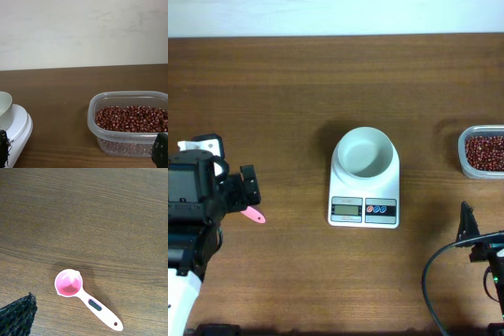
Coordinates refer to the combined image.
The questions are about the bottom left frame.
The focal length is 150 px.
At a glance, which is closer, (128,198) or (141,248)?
(141,248)

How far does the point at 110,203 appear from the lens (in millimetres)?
327

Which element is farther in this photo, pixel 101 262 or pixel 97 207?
pixel 97 207

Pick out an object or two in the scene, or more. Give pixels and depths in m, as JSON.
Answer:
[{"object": "small pink plastic measuring spoon", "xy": [86, 301], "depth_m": 0.254}]

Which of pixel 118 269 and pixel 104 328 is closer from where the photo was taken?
pixel 104 328

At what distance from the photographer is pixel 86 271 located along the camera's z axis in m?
0.29

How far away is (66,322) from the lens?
10.46 inches

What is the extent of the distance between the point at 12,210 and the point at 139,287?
0.988 feet

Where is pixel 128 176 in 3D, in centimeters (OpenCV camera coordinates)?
(10.4, -18.0, 34.6)

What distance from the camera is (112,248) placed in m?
0.30

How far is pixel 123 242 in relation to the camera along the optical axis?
29.8cm

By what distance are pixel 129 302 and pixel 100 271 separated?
0.252 feet

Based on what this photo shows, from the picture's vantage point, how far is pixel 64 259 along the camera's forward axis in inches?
11.79

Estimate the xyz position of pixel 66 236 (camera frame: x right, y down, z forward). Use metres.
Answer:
(-0.033, -0.030, 0.313)

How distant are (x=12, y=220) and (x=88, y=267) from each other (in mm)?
184

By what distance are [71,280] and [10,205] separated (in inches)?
8.27

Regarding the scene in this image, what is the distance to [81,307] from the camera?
27.0 cm

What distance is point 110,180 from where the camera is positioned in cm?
34.6
